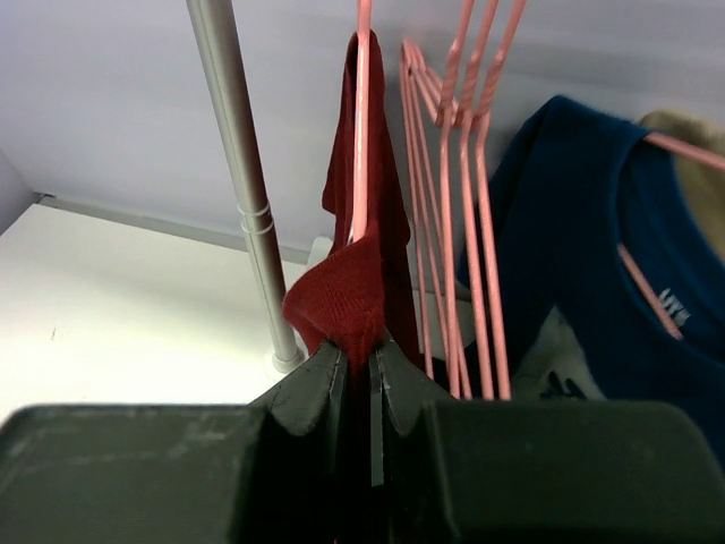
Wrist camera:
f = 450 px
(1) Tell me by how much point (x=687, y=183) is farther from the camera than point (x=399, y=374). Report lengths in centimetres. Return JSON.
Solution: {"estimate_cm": 16.1}
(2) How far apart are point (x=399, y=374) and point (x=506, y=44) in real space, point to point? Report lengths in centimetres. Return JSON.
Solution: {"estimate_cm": 33.5}
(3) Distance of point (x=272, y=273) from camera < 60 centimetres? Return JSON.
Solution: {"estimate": true}
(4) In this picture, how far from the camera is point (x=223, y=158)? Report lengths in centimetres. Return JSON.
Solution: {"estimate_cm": 54.7}
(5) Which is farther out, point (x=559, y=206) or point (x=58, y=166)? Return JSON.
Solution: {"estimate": "point (x=58, y=166)"}
